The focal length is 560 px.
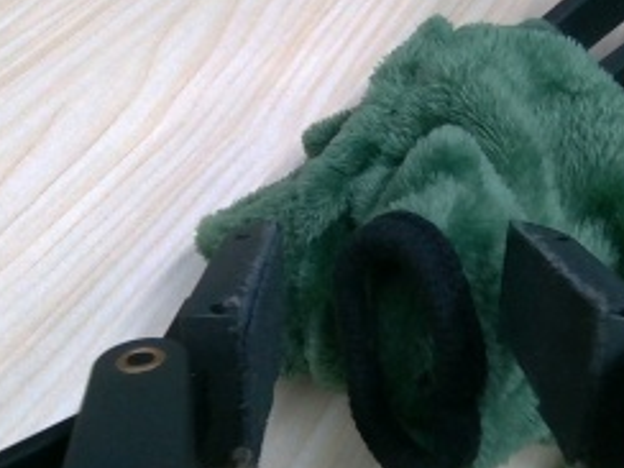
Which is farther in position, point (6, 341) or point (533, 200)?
point (6, 341)

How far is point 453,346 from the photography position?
0.303 ft

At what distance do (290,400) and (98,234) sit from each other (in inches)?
3.41

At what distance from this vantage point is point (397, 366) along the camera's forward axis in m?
0.109

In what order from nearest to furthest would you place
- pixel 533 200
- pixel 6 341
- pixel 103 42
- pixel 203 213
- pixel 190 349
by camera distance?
pixel 190 349, pixel 533 200, pixel 6 341, pixel 203 213, pixel 103 42

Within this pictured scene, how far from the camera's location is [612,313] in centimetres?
6.9

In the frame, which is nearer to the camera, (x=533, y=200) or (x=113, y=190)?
(x=533, y=200)

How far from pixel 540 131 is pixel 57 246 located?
15.5 centimetres

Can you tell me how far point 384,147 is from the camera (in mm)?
148

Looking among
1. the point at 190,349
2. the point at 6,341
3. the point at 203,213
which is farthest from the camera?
the point at 203,213

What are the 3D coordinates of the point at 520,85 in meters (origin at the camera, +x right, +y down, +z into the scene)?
(0.055, -0.039, 0.143)

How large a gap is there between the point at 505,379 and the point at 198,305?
62 mm

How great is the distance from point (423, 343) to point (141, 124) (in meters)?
0.157

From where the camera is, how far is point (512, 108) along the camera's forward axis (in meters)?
0.137

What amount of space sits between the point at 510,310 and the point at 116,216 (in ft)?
0.472

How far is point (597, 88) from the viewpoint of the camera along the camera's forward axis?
5.50 inches

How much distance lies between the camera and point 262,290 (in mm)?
87

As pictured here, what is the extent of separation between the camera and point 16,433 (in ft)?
0.519

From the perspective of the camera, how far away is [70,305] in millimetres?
179

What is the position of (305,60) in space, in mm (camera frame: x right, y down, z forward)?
(-2, -76, 241)

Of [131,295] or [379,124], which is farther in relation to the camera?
[131,295]

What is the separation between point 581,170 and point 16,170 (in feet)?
0.615

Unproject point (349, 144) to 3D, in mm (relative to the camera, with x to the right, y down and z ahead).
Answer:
(10, -24, 149)
